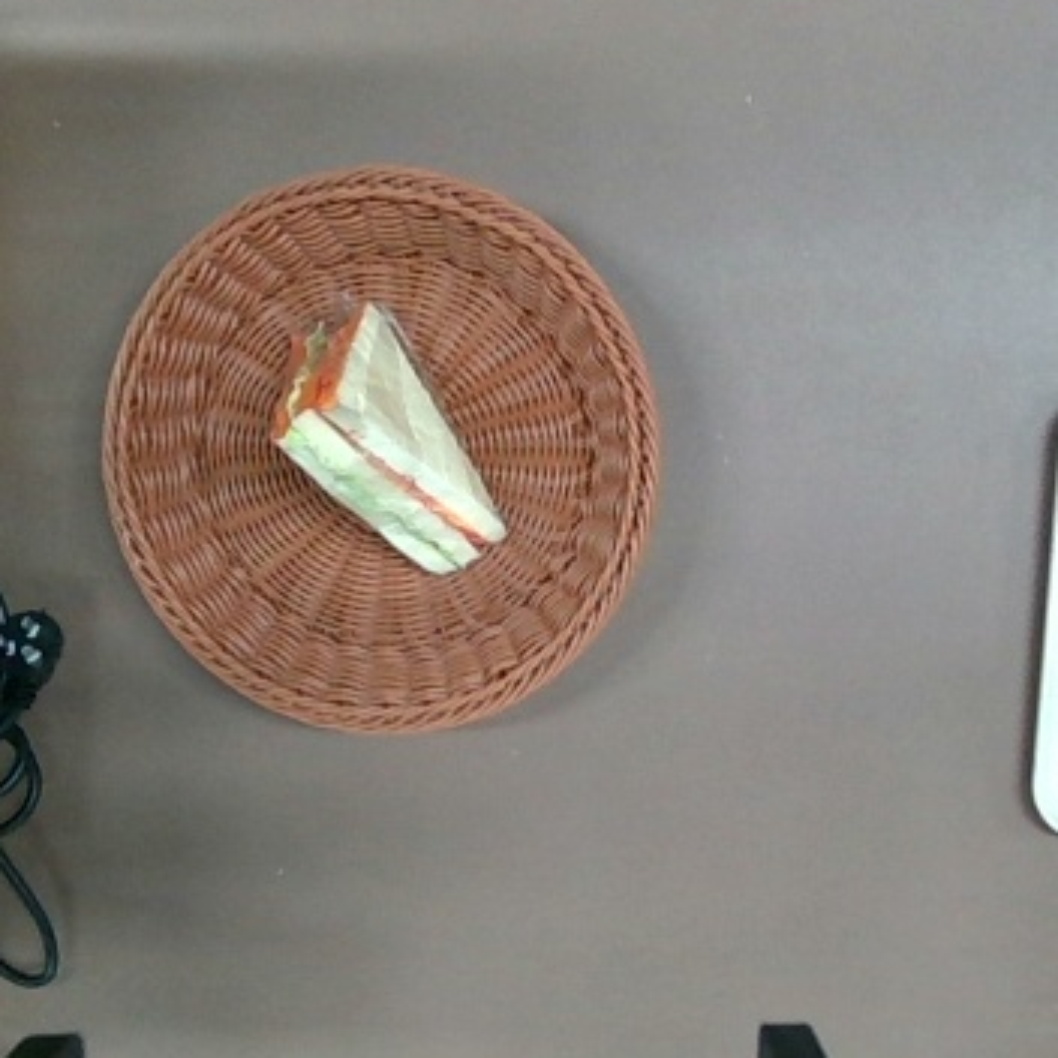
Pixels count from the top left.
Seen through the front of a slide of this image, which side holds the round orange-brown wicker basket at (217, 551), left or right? left
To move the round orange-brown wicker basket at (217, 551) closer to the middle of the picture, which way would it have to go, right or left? right
